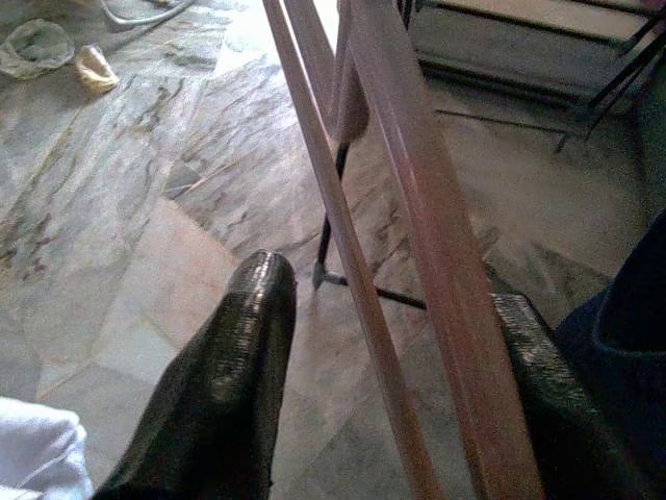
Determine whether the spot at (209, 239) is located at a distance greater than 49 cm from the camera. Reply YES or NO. YES.
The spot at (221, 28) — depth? 129.7 cm.
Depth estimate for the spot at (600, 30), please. 93.7 cm.
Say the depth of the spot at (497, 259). 88.4 cm.
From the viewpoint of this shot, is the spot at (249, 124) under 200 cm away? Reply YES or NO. YES.
